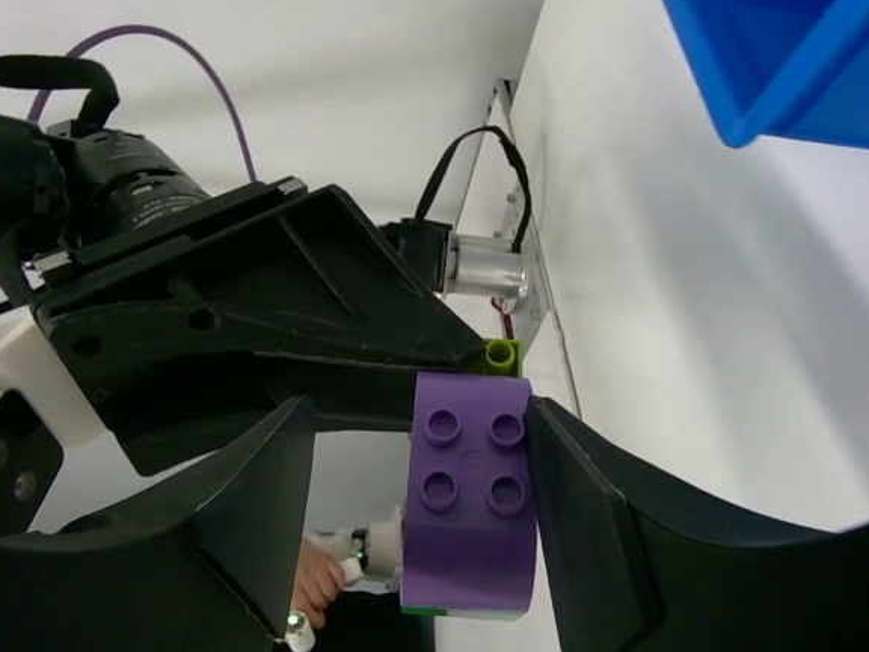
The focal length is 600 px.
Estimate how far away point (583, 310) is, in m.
0.51
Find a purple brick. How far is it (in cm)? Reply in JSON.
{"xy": [471, 519], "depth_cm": 13.9}
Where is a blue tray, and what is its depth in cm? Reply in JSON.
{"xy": [813, 89], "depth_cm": 17.8}
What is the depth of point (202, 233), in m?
0.20
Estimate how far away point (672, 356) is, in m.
0.37
